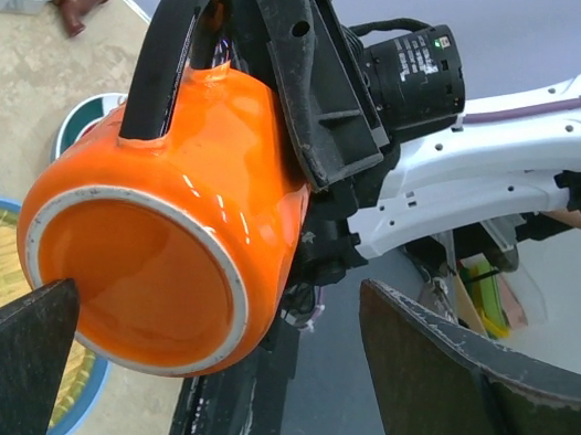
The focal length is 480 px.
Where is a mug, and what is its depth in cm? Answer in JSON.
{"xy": [164, 212], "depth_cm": 11.9}
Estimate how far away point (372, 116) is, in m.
0.22
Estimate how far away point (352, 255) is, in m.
0.50
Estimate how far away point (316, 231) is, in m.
0.51
